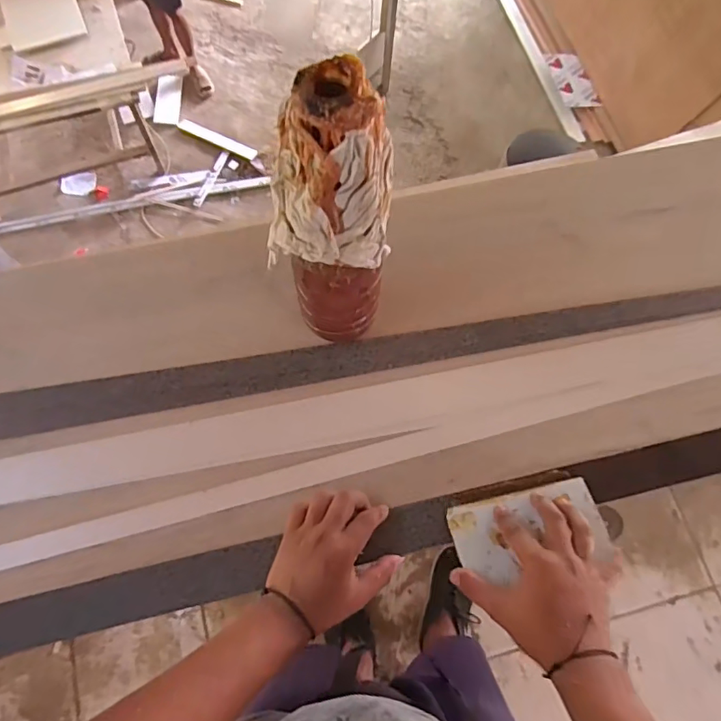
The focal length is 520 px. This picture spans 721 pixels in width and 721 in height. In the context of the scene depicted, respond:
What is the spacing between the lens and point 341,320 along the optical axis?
1.685 feet

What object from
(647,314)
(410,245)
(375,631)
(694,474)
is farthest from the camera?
(375,631)

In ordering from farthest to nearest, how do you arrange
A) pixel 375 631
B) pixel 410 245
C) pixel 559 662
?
pixel 375 631 → pixel 410 245 → pixel 559 662

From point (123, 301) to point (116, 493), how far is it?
9.16 inches

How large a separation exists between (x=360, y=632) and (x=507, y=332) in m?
0.914

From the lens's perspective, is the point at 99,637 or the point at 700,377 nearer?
the point at 700,377

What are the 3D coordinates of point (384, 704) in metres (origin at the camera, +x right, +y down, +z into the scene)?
(0.018, 0.267, 0.401)

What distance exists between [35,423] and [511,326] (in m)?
0.532

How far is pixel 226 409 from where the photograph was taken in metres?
0.558

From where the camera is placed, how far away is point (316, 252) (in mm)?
385

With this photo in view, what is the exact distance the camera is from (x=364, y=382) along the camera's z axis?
571 millimetres

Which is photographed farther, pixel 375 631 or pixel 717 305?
pixel 375 631

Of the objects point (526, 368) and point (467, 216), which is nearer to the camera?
point (526, 368)

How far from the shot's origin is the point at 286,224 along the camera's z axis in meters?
0.387

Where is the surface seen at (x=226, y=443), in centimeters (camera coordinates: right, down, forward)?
(-14.1, 8.7, 54.5)

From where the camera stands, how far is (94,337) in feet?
2.023

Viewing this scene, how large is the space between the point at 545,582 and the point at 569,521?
7.4 cm

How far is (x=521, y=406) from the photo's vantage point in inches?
21.80

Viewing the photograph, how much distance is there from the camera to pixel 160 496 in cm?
52.9

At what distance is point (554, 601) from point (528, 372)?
237mm

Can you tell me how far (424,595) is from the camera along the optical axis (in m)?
1.240

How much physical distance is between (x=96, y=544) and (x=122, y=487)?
0.195ft

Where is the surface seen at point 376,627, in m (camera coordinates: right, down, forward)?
(0.038, 0.626, 1.214)
